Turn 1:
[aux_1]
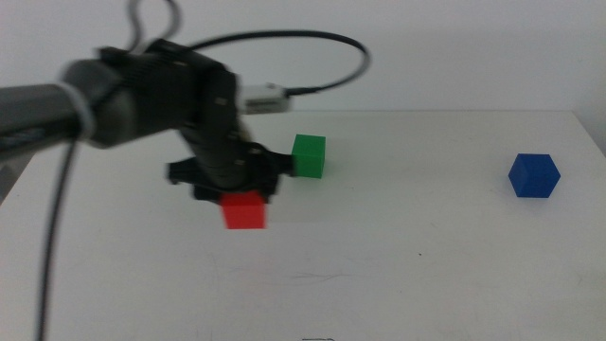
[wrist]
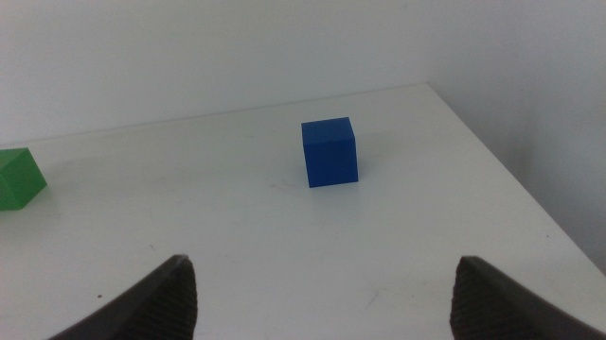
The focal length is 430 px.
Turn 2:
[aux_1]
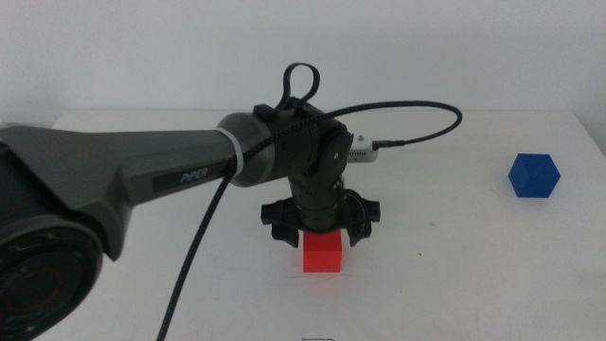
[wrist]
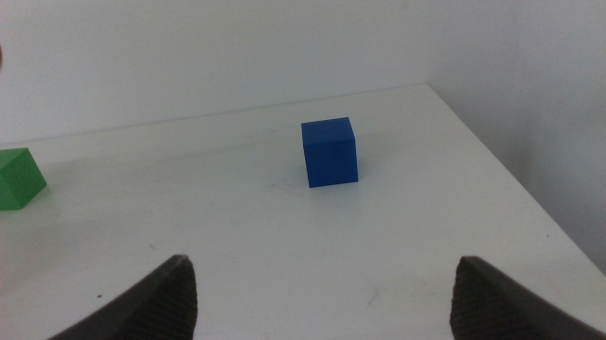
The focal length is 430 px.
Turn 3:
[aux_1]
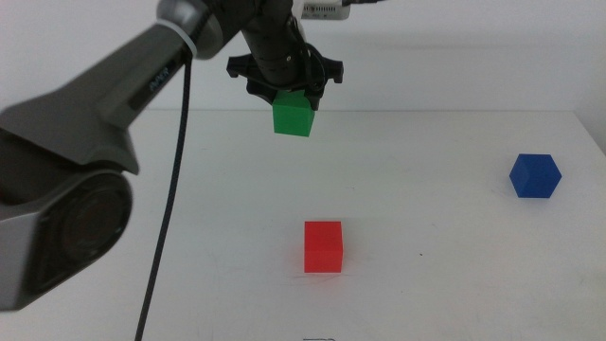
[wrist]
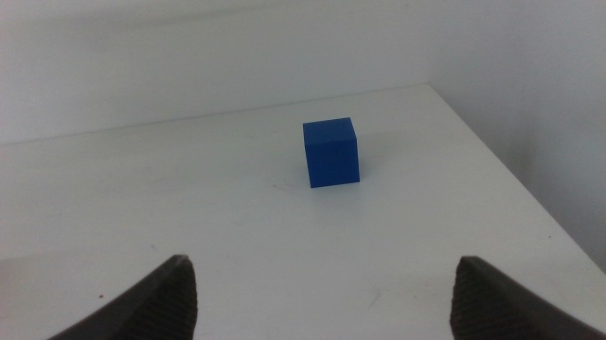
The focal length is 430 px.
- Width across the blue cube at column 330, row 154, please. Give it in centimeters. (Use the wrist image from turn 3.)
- 4.9cm
